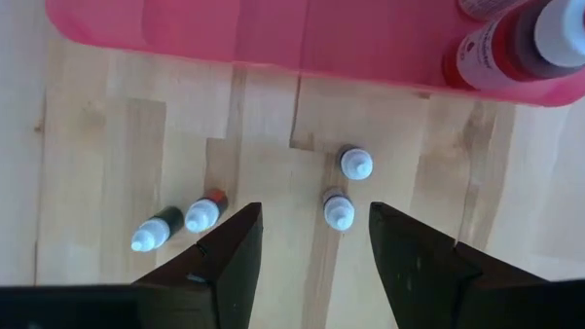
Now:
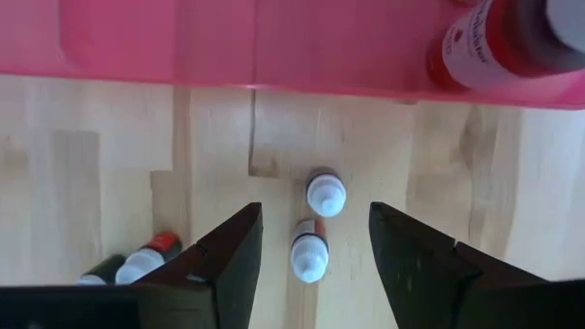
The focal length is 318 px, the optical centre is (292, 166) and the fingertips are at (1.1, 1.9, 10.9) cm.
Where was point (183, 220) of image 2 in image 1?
[231, 180]
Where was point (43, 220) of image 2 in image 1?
[111, 173]
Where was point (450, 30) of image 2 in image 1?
[464, 41]
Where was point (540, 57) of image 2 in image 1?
[529, 67]
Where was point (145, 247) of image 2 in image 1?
[203, 198]
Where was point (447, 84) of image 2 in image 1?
[456, 83]
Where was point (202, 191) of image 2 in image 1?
[249, 158]
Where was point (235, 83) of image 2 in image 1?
[284, 67]
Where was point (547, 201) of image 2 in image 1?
[529, 185]
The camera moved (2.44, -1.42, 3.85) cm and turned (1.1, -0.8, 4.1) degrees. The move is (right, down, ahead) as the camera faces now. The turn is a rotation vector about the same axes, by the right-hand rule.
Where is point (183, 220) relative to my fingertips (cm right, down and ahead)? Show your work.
In image 1: (231, 180)
Lens distortion: small
With the camera's turn undone = (231, 180) rotated by (-1.1, 0.8, -4.1) degrees = (237, 190)
Parallax in x = 237 - 183 = 54 px
Pixels from centre = 237 - 292 = -55 px
Depth = (focal length * move right - pixels from centre * move ahead) / parallax = (318 * 2.44 - (-55) * 3.85) / 54 = (775.92 - (-211.75)) / 54 = 987.67 / 54 = 18.3 cm
Right of the camera = (x - centre x) * depth / focal length = (183 - 292) * 18.3 / 318 = -6.3 cm
Down from the camera = (y - centre y) * depth / focal length = (220 - 166) * 18.3 / 318 = 3.1 cm
Offset = (right, down, depth) - fingertips = (-6.3, 3.1, 18.3) - (1.1, 1.9, 10.9) = (-7.4, 1.2, 7.4) cm
Would closing now pinch that exact spot? no
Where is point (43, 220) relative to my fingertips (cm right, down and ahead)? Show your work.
In image 1: (111, 173)
Lens distortion: small
With the camera's turn undone = (111, 173) rotated by (-1.1, 0.8, -4.1) degrees = (118, 192)
Parallax in x = 118 - 43 = 75 px
Pixels from centre = 118 - 292 = -174 px
Depth = (focal length * move right - pixels from centre * move ahead) / parallax = (318 * 2.44 - (-174) * 3.85) / 75 = (775.92 - (-669.9)) / 75 = 1445.82 / 75 = 19.3 cm
Right of the camera ~ -15.4 cm
Down from the camera ~ 3.3 cm
Offset = (right, down, depth) - fingertips = (-15.4, 3.3, 19.3) - (1.1, 1.9, 10.9) = (-16.5, 1.4, 8.4) cm
Would closing now pinch that exact spot? no
